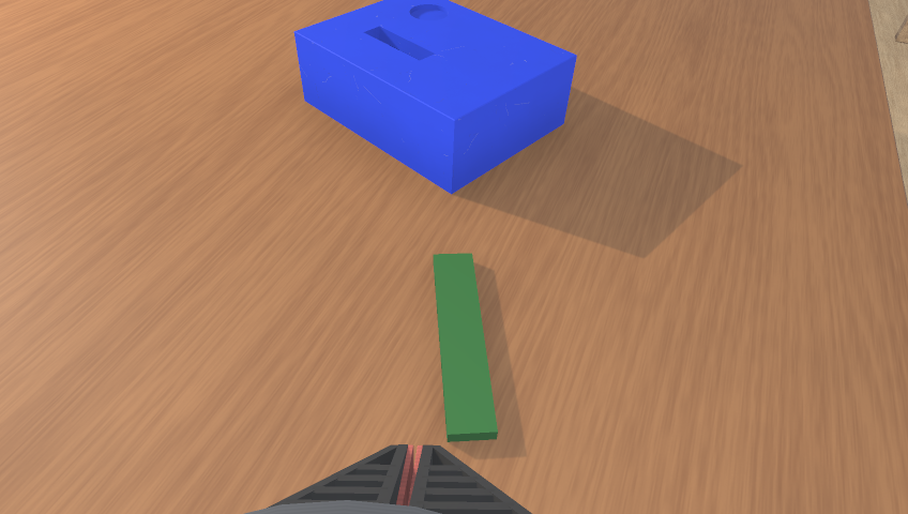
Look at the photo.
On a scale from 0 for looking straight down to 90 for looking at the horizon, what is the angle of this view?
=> 45°
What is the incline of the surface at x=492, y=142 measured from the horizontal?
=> 90°
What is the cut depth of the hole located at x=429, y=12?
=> 0.3 centimeters
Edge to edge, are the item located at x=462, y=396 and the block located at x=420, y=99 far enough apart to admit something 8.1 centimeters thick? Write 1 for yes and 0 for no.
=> 0
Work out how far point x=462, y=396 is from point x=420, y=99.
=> 17.2 centimeters
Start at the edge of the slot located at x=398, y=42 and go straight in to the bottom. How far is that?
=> 1.0 centimeters
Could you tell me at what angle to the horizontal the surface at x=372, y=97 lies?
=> 90°
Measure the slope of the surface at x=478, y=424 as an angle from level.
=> 0°
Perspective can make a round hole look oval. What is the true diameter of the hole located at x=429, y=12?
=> 2.7 centimeters
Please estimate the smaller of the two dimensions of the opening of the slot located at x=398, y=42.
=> 1.4 centimeters
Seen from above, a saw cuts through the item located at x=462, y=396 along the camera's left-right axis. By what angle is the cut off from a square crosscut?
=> 7°
